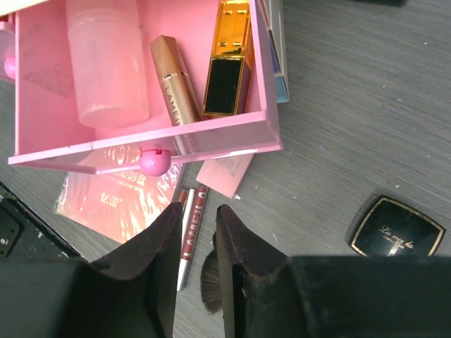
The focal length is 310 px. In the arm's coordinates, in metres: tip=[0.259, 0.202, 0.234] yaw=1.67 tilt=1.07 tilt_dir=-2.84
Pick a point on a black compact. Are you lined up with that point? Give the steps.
Black compact: pixel (397, 232)
Spot straight below the gripper: (264, 217)
Offset right in the picture ~ 0.129 m
Offset up in the picture ~ -0.016 m
Picture right, in the arm's axes = (cos(yaw), sin(yaw)) = (cos(1.67), sin(1.67)) = (-0.099, 0.995)
Picture up, in the arm's axes = (-sin(yaw), cos(yaw)) = (-0.995, -0.099)
Move = offset right * picture right + offset up * picture up = 0.129 * (-0.099, 0.995) + (-0.016) * (-0.995, -0.099) = (0.003, 0.130) m
Target = tip + move = (0.259, 0.202) + (0.003, 0.130) = (0.262, 0.332) m
Length of the move = sqrt(0.003**2 + 0.130**2) = 0.130 m
Lined up (within 0.02 m)? 0.130 >= 0.02, so no
